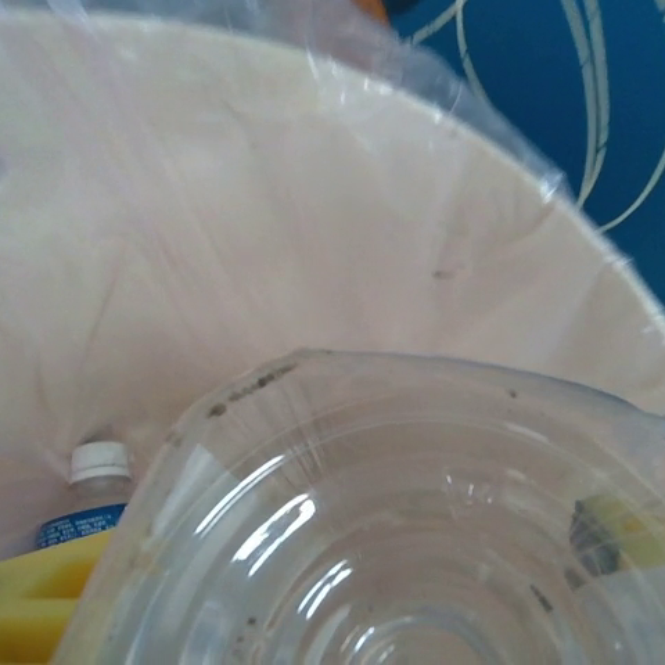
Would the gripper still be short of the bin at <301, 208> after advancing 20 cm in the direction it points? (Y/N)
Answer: N
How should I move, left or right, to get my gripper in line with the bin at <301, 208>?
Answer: left
